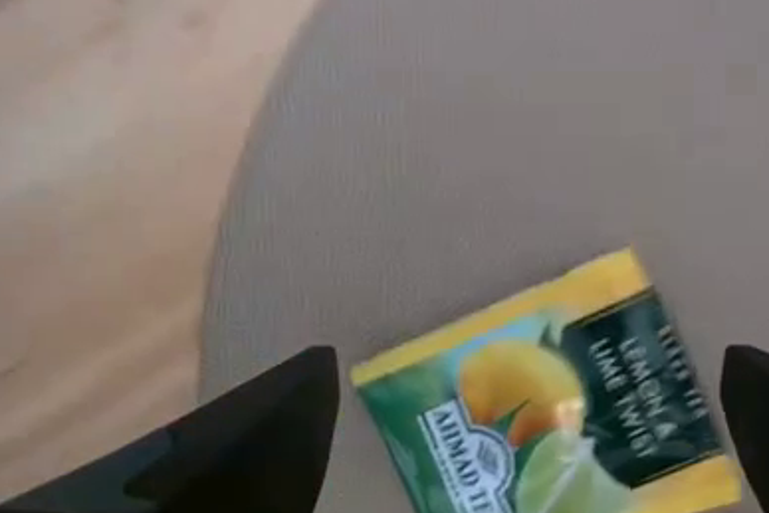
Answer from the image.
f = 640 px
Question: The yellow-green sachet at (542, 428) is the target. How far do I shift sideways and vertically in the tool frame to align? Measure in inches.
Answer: right 0.2, down 1.3

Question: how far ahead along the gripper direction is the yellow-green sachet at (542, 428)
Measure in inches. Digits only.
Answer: 1.4

